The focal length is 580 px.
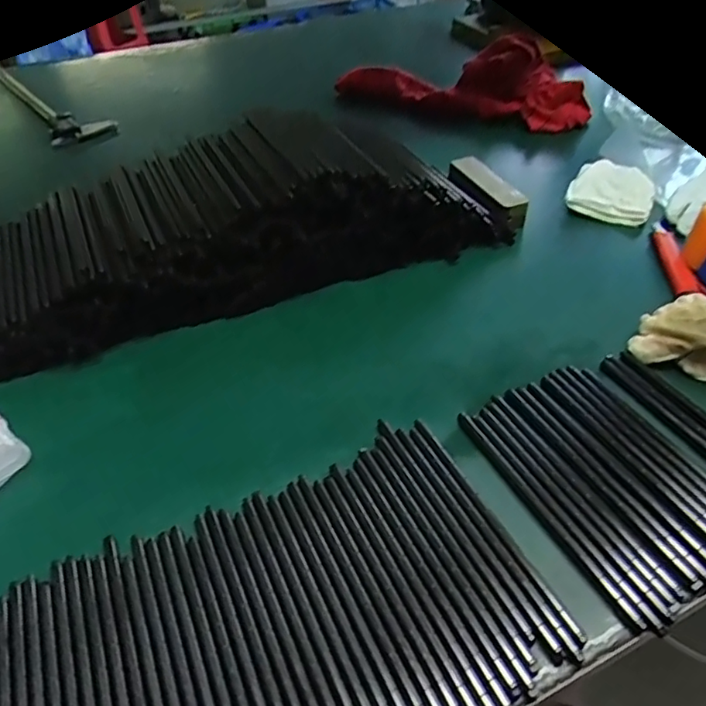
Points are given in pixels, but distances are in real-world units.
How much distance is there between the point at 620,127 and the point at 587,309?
0.809 feet

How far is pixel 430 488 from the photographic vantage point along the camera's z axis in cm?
38.5

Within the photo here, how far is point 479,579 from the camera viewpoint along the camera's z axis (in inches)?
13.37

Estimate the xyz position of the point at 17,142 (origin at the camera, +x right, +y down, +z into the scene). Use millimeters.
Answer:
(-508, -318, 879)

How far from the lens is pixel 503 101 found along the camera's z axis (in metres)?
0.851

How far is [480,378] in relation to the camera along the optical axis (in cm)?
47.4

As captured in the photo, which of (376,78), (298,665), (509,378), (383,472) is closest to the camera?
(298,665)

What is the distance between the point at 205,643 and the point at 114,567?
0.081 meters

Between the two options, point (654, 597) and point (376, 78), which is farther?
point (376, 78)

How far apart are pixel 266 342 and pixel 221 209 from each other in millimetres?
129

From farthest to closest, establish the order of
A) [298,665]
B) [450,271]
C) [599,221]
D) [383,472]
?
[599,221] → [450,271] → [383,472] → [298,665]

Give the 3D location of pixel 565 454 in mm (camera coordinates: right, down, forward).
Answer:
(148, 71, 403)

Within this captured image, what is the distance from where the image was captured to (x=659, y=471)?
1.289 feet

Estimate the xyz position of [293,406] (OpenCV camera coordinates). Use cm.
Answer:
(-4.5, 4.1, 44.0)

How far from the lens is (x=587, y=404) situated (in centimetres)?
43.7

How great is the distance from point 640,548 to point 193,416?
0.319 meters

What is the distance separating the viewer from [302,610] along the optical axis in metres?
0.329

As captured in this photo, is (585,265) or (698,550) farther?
(585,265)

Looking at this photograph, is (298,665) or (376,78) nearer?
(298,665)

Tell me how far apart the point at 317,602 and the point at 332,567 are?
0.078 ft

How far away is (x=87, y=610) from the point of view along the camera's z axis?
33.6cm

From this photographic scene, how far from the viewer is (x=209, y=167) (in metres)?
0.589
